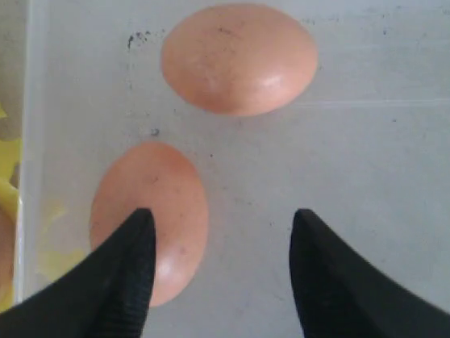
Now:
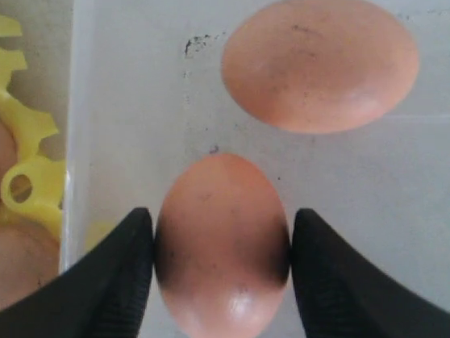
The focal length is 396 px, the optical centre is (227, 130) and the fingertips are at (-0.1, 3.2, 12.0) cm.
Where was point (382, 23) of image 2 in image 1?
[288, 29]
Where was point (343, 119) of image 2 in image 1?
[260, 104]
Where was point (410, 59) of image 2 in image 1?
[309, 57]
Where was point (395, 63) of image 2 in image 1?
[298, 60]
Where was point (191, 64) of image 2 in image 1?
[134, 57]
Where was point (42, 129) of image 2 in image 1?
out of view
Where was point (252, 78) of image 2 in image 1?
[186, 71]
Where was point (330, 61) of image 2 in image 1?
[248, 58]
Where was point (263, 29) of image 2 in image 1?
[194, 31]
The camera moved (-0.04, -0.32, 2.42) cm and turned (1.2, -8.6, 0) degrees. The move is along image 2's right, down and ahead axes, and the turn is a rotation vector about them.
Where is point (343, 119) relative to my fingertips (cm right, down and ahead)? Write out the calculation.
Same point in image 1: (260, 104)
Lens distortion: small
Without the rotation = (260, 104) rotated by (-1.2, 8.6, 0) degrees = (321, 112)
Disparity in x = 321 − 343 = -22 px
Pixels from centre = 321 − 227 = 94 px
Depth = (focal length × move right − pixels from centre × move ahead) ÷ disparity = (396 × (-0.04) − 94 × 2.42) ÷ (-22) = (-15.84 − 227.48) ÷ (-22) = -243.32 ÷ (-22) = 11.1 cm
Right of the camera = (x − centre x) × depth ÷ focal length = (343 − 227) × 11.1 ÷ 396 = 3.3 cm
Down from the camera = (y − centre y) × depth ÷ focal length = (119 − 130) × 11.1 ÷ 396 = -0.3 cm
Offset = (right, down, depth) − fingertips = (3.3, -0.3, 11.1) − (-0.1, 3.2, 12.0) = (3.4, -3.5, -0.9) cm
If I closed now, would that point be between the fingertips? no
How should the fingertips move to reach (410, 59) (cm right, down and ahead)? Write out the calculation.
Same point in image 1: (309, 57)
Lens distortion: small
Without the rotation = (309, 57) rotated by (-1.2, 8.6, 0) degrees = (373, 63)
Disparity in x = 373 − 410 = -37 px
Pixels from centre = 373 − 227 = 146 px
Depth = (focal length × move right − pixels from centre × move ahead) ÷ disparity = (396 × (-0.04) − 146 × 2.42) ÷ (-37) = (-15.84 − 353.32) ÷ (-37) = -369.16 ÷ (-37) = 10.0 cm
Right of the camera = (x − centre x) × depth ÷ focal length = (410 − 227) × 10.0 ÷ 396 = 4.6 cm
Down from the camera = (y − centre y) × depth ÷ focal length = (59 − 130) × 10.0 ÷ 396 = -1.8 cm
Offset = (right, down, depth) − fingertips = (4.6, -1.8, 10.0) − (-0.1, 3.2, 12.0) = (4.7, -5.0, -2.0) cm
If I closed now, would that point be between the fingertips? no
